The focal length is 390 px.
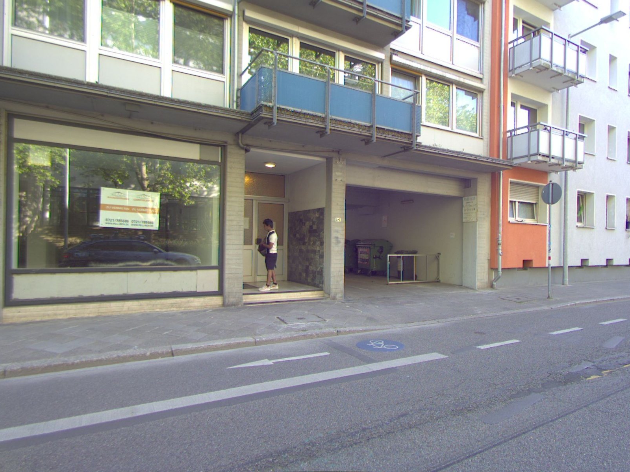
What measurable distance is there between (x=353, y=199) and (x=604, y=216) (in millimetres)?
10547

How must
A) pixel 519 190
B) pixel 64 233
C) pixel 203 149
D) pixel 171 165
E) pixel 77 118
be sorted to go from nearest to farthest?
pixel 77 118 < pixel 203 149 < pixel 171 165 < pixel 519 190 < pixel 64 233

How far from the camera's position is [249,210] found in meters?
11.1

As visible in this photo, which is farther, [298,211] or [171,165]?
[298,211]

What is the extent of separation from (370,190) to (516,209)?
567 cm

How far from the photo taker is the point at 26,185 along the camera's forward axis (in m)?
10.9

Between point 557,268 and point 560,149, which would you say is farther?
point 557,268

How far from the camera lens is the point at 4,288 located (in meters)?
6.57

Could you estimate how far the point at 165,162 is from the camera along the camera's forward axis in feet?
27.5

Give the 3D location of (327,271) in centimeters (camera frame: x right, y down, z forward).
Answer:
(30, 85, 947)

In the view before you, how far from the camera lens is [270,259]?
9291 mm

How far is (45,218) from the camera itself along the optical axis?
450 inches

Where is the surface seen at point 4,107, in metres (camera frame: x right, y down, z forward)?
(-5.08, -2.02, 6.57)

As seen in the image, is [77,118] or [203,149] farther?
[203,149]

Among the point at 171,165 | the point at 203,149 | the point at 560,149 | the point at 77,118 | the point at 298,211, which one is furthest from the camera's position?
the point at 560,149

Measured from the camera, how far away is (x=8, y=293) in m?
6.63

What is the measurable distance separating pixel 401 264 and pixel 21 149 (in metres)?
11.3

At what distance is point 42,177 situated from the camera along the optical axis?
11.1 metres

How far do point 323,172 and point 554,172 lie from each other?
9384 millimetres

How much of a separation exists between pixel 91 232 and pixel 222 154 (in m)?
14.3

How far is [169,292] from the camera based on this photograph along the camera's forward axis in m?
7.81

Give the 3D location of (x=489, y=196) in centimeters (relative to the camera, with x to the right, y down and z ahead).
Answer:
(555, -119, 1215)

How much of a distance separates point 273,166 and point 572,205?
37.3 feet
